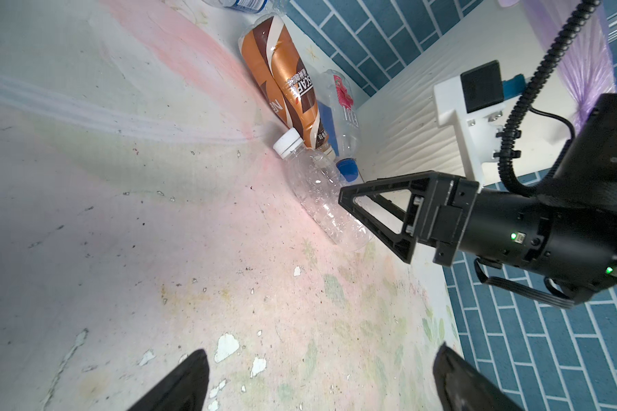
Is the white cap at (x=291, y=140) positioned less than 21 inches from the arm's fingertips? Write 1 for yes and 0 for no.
1
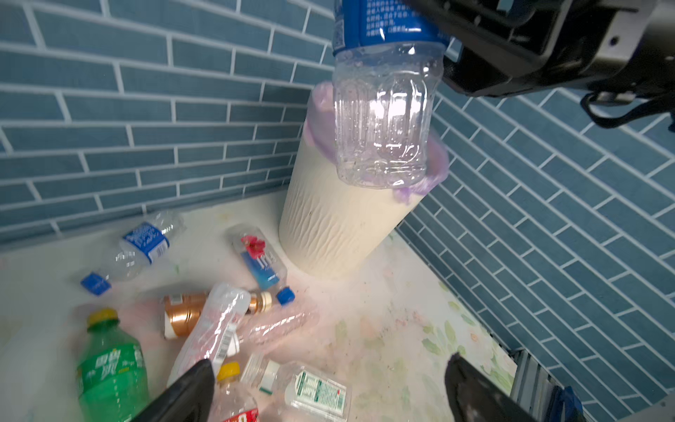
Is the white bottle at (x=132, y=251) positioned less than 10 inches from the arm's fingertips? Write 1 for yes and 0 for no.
0
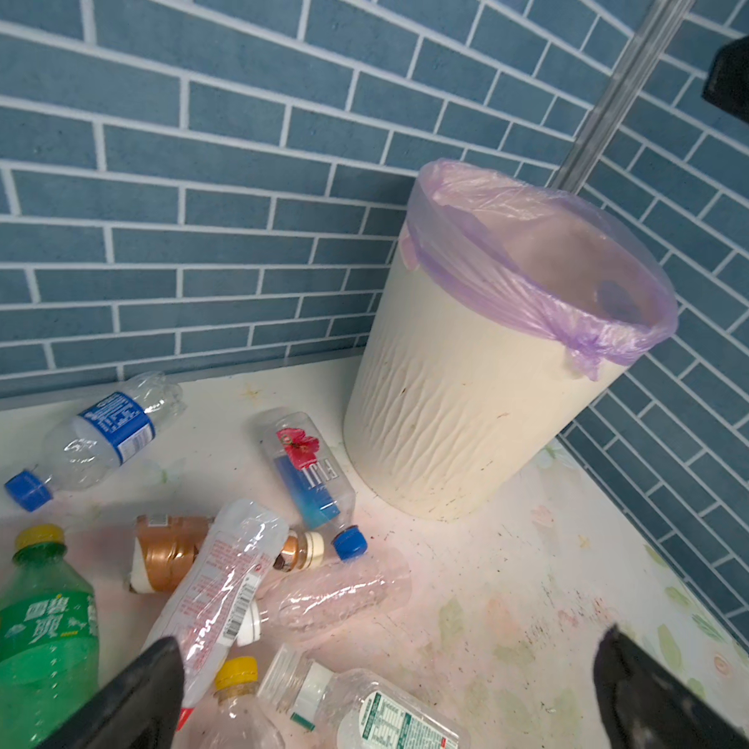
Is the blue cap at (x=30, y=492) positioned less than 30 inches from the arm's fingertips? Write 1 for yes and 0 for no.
1
